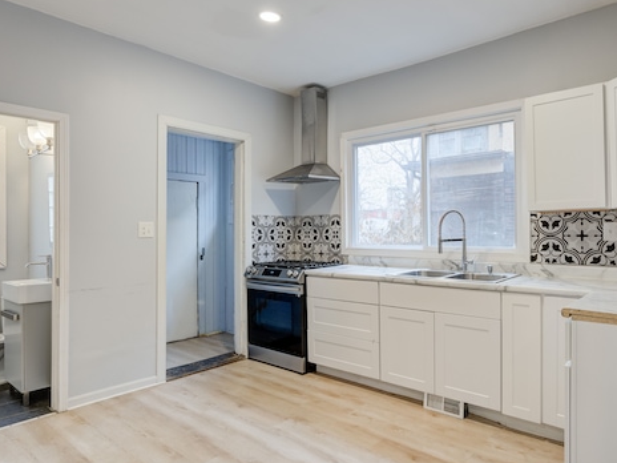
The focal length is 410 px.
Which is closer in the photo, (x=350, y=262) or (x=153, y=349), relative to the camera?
(x=153, y=349)

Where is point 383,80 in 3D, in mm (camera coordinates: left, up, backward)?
(-689, 1360, -3636)

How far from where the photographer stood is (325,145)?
13.4 feet

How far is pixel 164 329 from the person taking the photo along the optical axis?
3351 millimetres

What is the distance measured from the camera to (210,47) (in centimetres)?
322

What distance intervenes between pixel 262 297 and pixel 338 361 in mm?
946

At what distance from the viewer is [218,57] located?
11.2ft

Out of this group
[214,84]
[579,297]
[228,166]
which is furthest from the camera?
[228,166]

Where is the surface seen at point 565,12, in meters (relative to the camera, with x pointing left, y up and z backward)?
(-1.67, 1.41, -2.49)

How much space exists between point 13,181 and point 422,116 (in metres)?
3.60

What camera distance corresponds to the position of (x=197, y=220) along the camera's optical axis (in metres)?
4.76

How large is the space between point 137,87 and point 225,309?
2.71 metres

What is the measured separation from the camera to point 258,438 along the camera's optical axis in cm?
236

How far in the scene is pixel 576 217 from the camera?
8.34ft

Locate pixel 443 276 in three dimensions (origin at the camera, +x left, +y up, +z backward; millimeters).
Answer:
(-1029, -338, -3007)

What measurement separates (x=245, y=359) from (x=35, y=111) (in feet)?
8.24

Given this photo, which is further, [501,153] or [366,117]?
[366,117]

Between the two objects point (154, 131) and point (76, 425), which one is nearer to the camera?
point (76, 425)

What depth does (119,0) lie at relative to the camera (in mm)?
2603

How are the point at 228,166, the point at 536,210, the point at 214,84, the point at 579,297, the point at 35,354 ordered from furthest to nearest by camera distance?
the point at 228,166 > the point at 214,84 > the point at 35,354 > the point at 536,210 > the point at 579,297

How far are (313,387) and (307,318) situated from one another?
56 cm

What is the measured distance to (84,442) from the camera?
2.41m

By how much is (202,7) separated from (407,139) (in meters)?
1.87
